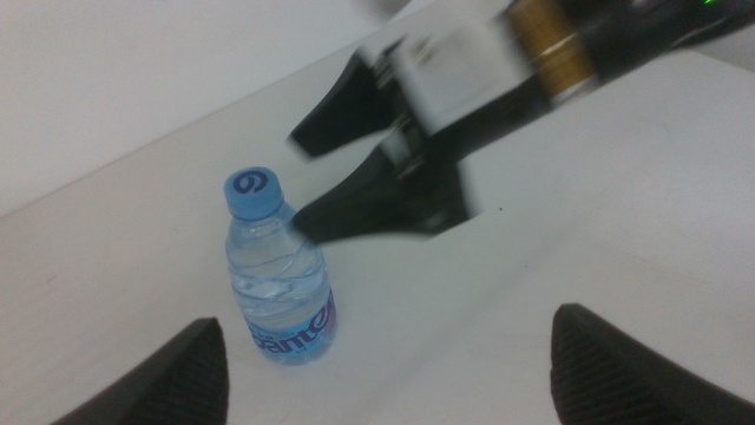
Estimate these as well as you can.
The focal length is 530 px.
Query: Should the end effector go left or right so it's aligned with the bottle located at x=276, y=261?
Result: left
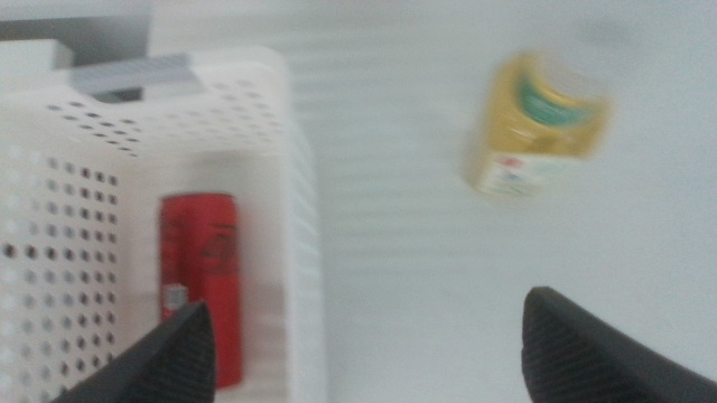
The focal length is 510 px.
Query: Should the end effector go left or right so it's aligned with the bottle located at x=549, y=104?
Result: right
